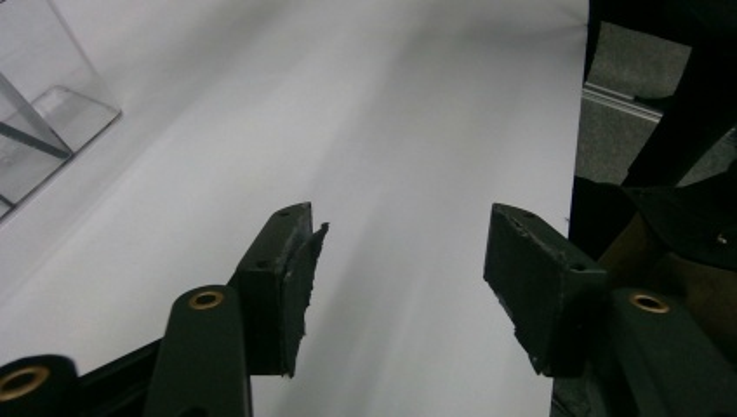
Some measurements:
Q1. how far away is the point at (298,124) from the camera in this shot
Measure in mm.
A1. 260 millimetres

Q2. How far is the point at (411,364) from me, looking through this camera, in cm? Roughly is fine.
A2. 19 centimetres

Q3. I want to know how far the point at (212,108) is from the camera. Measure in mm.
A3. 261 millimetres

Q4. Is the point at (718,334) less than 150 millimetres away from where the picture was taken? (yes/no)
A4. No

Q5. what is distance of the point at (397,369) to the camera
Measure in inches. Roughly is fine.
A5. 7 inches

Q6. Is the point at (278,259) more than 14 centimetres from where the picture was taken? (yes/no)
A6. No

